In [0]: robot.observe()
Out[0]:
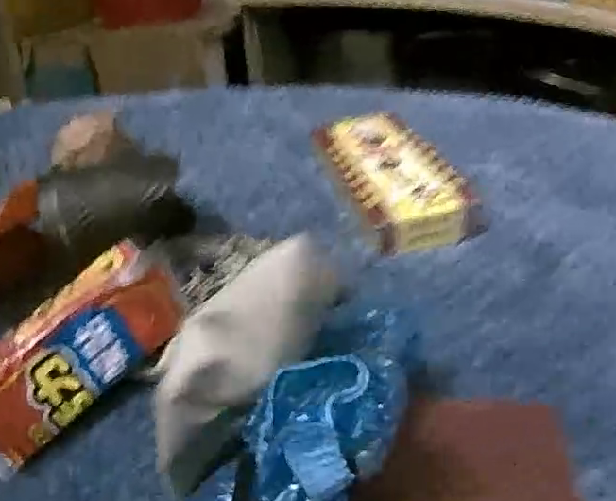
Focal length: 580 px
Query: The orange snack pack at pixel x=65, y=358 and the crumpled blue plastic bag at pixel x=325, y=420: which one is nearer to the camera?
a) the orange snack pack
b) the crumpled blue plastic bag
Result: b)
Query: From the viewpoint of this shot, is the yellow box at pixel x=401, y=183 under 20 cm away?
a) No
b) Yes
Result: a)
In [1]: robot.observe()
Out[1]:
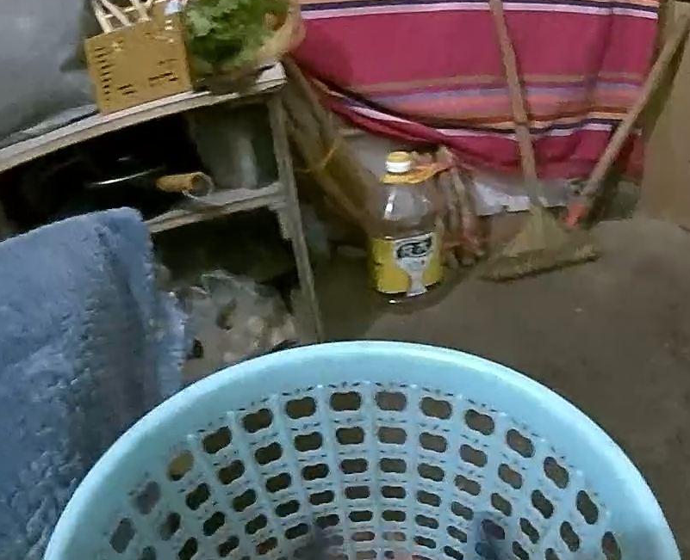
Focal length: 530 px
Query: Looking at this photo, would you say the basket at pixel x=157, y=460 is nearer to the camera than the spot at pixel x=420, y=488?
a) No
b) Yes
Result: b)
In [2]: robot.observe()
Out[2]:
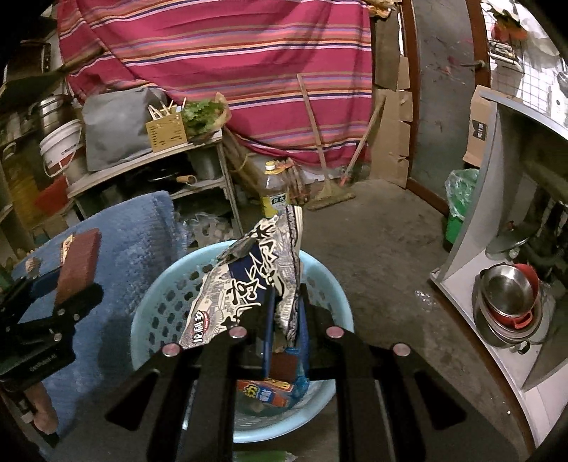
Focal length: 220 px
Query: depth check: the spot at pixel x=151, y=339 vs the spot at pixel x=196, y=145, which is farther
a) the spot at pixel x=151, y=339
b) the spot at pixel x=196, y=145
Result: b)
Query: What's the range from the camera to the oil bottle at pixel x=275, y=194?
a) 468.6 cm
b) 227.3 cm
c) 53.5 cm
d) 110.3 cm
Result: d)
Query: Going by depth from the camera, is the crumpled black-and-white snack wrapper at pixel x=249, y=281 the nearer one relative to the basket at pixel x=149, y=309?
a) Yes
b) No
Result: a)
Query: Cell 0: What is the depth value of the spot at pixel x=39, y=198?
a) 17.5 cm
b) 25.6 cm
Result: b)
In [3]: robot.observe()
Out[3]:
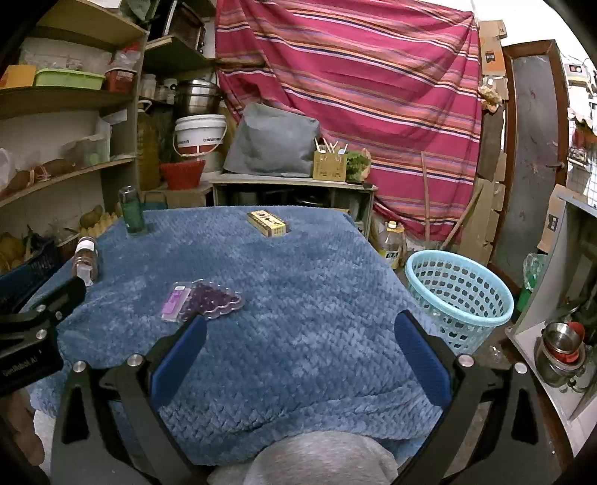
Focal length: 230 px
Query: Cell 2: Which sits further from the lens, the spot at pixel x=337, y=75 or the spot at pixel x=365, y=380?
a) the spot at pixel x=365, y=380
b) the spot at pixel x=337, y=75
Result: b)
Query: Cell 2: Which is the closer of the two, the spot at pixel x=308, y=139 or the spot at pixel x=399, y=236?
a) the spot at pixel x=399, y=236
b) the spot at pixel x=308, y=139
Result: a)
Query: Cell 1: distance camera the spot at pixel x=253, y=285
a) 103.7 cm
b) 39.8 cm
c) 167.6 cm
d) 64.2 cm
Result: a)
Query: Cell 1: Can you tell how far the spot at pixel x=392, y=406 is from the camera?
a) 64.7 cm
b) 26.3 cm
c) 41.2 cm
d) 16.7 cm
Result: b)
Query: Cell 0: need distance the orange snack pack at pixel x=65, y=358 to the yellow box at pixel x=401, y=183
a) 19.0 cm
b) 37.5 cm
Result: a)
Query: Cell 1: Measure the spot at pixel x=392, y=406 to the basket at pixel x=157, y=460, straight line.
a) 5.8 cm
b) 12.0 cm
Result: b)
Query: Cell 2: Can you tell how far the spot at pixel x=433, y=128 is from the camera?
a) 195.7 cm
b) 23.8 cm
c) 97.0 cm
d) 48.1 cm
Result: c)
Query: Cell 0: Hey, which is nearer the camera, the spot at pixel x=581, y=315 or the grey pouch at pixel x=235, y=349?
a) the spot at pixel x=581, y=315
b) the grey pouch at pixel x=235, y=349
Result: b)
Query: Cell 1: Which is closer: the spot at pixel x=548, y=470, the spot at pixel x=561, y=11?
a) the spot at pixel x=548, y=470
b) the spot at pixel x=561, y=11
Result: a)
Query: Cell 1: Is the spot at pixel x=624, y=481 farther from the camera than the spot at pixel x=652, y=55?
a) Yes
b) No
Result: b)
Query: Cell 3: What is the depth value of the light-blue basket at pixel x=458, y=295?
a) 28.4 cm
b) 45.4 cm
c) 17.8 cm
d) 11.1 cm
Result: b)
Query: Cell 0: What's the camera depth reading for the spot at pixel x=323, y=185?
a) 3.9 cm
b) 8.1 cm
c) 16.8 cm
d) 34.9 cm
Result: d)
